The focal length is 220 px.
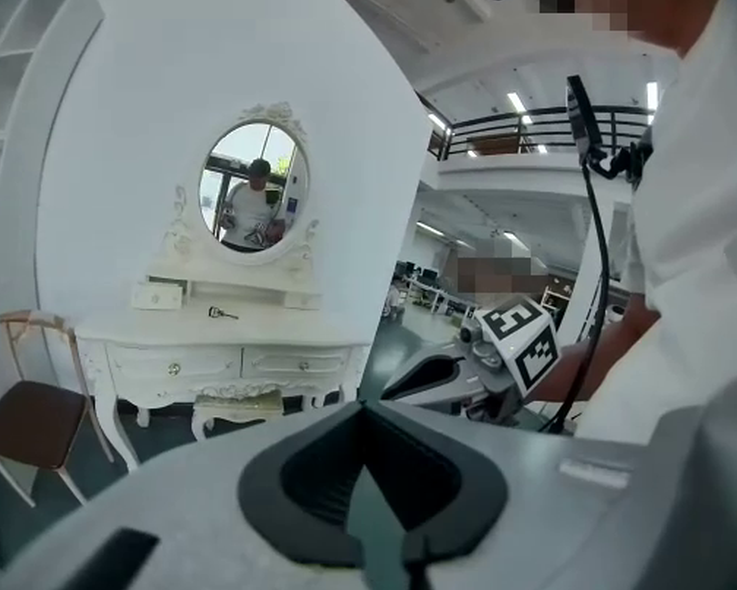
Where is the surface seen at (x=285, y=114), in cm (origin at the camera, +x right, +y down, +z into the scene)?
(-37.4, -84.8, 82.6)

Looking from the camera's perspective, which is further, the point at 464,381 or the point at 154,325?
the point at 154,325

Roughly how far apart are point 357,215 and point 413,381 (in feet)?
3.90

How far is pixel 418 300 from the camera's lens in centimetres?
626.6

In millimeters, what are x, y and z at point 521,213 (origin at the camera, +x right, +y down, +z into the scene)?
(3288, -1760, 4109)

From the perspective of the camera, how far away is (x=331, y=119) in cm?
97.7

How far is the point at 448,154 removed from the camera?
3.95 metres

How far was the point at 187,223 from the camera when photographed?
2.395 feet

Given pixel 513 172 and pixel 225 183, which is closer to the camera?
pixel 225 183

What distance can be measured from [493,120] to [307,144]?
4.44m

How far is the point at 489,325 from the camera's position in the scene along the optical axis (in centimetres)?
23.0

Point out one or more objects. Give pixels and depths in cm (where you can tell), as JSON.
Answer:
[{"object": "oval mirror", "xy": [255, 191]}, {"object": "curler", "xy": [221, 314], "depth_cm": 71.9}, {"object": "padded stool", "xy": [236, 401]}]

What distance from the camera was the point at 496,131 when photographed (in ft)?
10.97

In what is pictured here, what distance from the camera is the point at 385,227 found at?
1449 millimetres

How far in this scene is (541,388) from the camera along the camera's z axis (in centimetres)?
21.1

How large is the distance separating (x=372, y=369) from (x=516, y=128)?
4.66 meters

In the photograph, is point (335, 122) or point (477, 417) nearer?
point (477, 417)

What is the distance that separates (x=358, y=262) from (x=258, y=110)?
39.21 inches
